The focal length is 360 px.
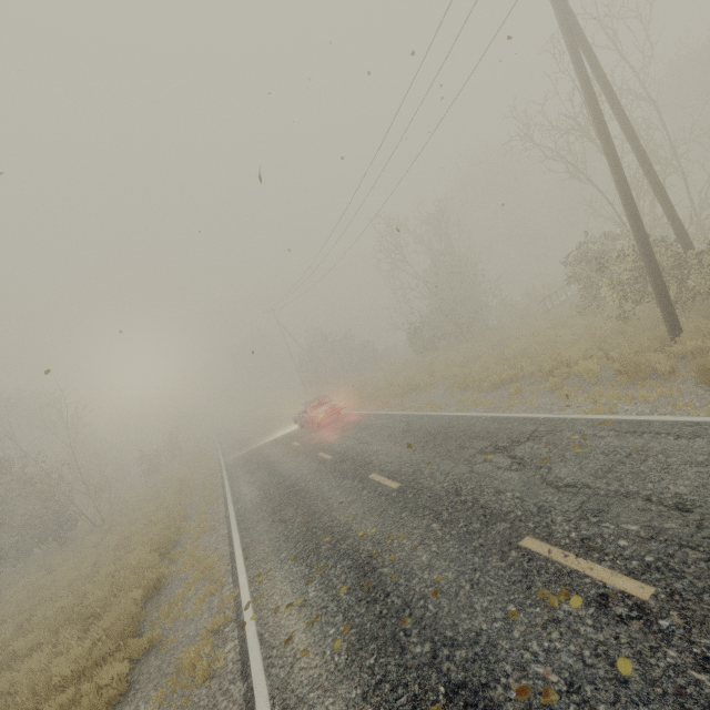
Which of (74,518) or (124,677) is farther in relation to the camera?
(74,518)

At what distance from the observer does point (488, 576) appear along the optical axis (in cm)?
439

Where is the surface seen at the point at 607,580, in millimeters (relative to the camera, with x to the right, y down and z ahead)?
(2581, 2309, 3631)

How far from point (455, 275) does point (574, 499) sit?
23238mm

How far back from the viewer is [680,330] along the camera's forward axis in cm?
888

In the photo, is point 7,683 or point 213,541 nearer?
point 7,683

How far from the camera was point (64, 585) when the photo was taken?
12258mm

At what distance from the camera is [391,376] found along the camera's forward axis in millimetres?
24422

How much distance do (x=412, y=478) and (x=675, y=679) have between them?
5431 millimetres

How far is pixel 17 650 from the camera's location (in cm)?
881

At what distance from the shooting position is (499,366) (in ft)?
44.4

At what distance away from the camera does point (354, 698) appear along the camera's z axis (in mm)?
3742

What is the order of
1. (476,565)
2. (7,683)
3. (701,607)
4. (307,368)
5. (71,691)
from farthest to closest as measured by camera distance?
(307,368), (7,683), (71,691), (476,565), (701,607)

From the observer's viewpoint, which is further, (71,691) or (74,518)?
(74,518)

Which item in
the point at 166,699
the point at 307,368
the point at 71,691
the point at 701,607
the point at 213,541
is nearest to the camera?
the point at 701,607

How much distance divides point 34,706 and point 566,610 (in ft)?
29.6

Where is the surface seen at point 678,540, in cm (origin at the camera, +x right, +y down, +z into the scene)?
(338, 194, 371)

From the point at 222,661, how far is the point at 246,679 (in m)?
0.80

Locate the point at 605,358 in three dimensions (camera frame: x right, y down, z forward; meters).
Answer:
(7.13, 0.11, 10.12)

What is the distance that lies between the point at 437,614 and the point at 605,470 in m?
3.26

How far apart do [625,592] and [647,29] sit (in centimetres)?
2144

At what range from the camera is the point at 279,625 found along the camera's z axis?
5.45 metres

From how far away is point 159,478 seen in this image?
3092 centimetres
